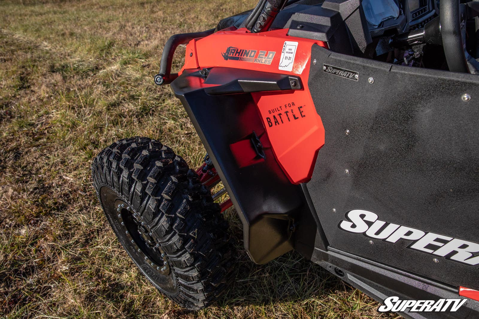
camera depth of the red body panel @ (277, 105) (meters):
1.70
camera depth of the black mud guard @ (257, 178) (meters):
1.72
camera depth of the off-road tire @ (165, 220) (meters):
1.74
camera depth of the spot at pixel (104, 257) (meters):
2.42
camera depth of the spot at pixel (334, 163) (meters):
1.60
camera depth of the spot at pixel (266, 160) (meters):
1.77
